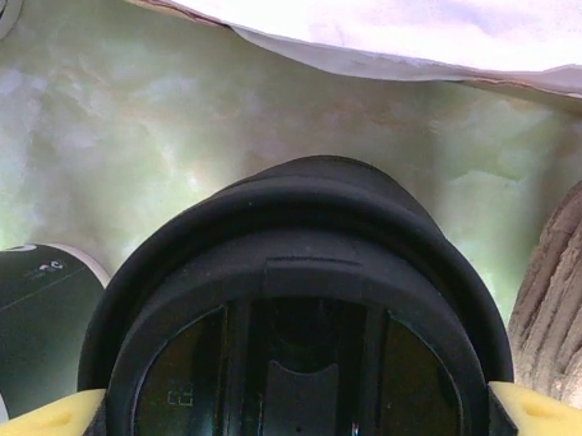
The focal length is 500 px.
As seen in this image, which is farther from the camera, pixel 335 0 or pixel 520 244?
pixel 520 244

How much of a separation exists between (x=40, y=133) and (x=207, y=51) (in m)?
0.084

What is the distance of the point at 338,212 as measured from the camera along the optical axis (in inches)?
3.77

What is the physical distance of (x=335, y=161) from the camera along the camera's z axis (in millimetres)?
189

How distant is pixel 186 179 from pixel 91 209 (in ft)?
0.156

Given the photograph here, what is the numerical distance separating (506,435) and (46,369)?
0.467 feet

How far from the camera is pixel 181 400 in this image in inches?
3.47

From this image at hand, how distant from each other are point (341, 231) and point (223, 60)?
131mm

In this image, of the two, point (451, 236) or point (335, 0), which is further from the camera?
point (451, 236)

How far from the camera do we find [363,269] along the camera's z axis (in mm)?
79

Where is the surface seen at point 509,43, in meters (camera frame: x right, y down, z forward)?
(0.067, -0.053, 0.152)

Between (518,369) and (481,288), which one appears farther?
(518,369)

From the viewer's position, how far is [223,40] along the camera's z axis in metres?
0.200

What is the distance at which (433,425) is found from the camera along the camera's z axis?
8.8 cm

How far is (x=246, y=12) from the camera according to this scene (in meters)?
0.159

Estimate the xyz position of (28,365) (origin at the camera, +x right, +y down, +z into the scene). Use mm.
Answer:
(-82, 46, 153)

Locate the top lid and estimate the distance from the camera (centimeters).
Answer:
(298, 297), 8.4 centimeters

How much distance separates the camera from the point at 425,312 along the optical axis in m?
0.082
